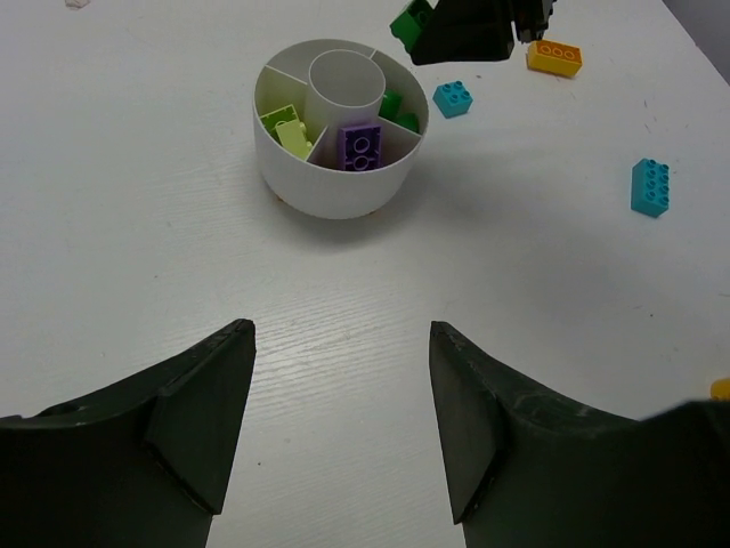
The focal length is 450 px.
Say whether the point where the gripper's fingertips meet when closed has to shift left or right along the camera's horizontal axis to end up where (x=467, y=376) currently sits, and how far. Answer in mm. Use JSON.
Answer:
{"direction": "right", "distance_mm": 29}

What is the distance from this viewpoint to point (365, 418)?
14.46 inches

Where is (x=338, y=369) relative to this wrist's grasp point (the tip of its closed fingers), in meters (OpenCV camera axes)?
(-0.010, 0.060, 0.230)

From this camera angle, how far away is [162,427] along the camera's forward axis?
0.266 ft

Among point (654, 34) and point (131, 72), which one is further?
point (654, 34)

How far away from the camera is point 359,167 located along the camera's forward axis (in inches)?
14.65

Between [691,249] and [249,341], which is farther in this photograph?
[691,249]

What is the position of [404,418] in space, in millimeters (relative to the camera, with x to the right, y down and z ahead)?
(40, 116, 372)

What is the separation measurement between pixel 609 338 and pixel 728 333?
141 millimetres

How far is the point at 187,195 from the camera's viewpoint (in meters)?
0.42

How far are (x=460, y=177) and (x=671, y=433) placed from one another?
0.47 m

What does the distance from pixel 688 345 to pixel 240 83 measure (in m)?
0.54

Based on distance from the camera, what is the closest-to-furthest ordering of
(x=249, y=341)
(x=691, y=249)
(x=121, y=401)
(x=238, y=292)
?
(x=121, y=401), (x=249, y=341), (x=238, y=292), (x=691, y=249)

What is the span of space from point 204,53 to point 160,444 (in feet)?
1.70

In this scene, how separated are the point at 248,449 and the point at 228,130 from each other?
1.012ft

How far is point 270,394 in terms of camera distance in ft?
1.19

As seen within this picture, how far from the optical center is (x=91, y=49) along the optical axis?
0.47 metres

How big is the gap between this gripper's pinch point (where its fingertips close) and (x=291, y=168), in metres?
0.23

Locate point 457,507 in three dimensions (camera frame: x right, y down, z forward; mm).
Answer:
(24, 54, 105)

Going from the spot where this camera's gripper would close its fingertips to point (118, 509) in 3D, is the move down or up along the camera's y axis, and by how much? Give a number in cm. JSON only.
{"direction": "down", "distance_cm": 1.9}

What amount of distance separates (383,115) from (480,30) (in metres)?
0.12

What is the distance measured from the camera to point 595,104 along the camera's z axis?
0.57 meters

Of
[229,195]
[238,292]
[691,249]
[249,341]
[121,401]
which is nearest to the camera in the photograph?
[121,401]

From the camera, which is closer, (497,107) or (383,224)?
(383,224)

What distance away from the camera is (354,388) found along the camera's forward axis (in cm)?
37.5

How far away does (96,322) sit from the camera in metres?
0.36

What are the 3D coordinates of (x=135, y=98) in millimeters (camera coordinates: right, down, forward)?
(-227, -184, 455)
